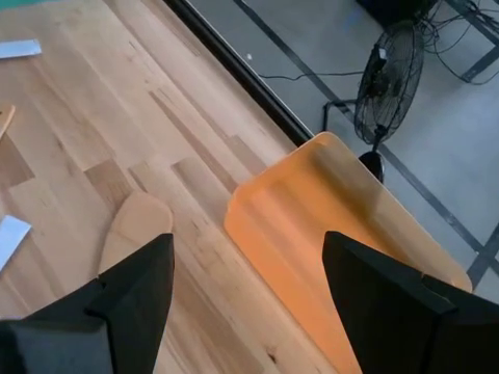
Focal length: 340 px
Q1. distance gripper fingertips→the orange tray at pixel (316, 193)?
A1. 0.374 m

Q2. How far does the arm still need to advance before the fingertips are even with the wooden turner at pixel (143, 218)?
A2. 0.246 m

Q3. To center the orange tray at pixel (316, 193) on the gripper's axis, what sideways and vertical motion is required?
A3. right: 0.117 m, down: 0.117 m

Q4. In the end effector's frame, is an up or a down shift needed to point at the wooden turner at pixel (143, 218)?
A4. down

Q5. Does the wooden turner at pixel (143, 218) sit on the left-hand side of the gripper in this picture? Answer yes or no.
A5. yes

